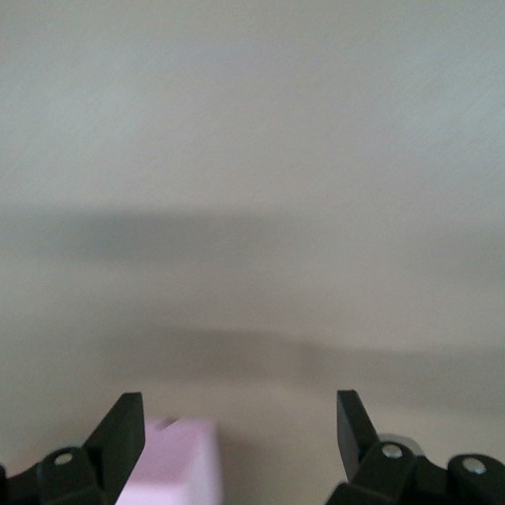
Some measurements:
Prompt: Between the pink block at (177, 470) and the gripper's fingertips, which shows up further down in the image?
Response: In the image, the pink block at (177, 470) appears further down.

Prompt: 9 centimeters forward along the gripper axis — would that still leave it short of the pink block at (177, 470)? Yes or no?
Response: no

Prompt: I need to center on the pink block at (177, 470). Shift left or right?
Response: Confirmed: left.

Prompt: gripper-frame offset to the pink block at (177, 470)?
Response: You'd move 3.8 centimeters to the left, 6.5 centimeters down and 5.1 centimeters forward.

